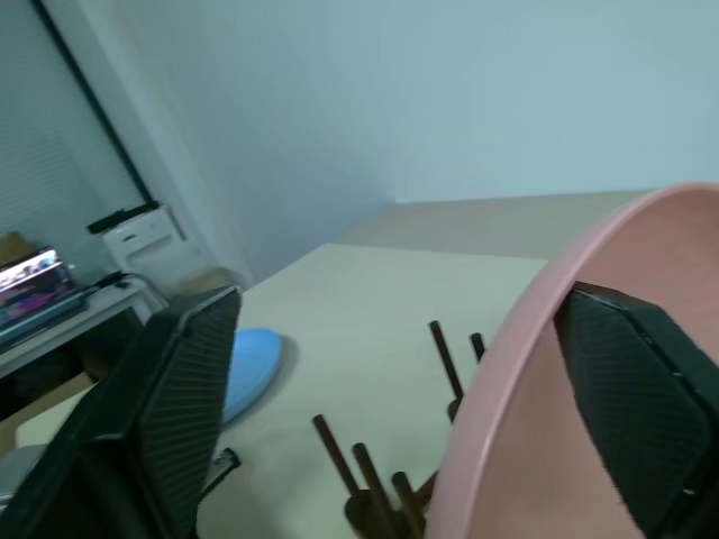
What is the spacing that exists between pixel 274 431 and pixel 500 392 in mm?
373

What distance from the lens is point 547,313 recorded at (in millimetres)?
86

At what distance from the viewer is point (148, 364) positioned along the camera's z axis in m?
0.064

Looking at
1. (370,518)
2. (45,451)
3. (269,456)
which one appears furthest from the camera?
(269,456)

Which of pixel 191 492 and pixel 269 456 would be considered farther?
pixel 269 456

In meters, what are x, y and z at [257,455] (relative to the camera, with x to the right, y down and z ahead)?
(-0.086, 0.166, 0.393)

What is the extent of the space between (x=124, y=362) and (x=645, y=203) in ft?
0.369

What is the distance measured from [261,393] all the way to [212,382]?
1.354 ft

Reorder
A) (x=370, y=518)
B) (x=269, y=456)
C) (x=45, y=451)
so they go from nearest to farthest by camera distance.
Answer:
(x=45, y=451) < (x=370, y=518) < (x=269, y=456)

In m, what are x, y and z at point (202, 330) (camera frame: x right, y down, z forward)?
(-0.027, 0.011, 0.078)

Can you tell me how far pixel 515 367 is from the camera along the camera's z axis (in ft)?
0.265

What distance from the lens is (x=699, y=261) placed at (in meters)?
0.132

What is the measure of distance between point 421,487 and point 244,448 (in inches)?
7.42

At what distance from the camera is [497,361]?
0.086 m

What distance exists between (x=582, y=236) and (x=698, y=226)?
55 millimetres

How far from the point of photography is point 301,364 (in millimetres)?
505

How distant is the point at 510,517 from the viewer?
9.1 cm

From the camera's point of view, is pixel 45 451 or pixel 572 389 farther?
pixel 572 389

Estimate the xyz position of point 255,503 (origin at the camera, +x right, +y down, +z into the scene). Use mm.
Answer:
(-76, 182, 341)

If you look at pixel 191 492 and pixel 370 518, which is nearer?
pixel 191 492

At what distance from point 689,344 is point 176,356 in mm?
79

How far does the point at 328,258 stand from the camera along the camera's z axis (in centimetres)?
79.7

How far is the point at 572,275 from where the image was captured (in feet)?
0.293
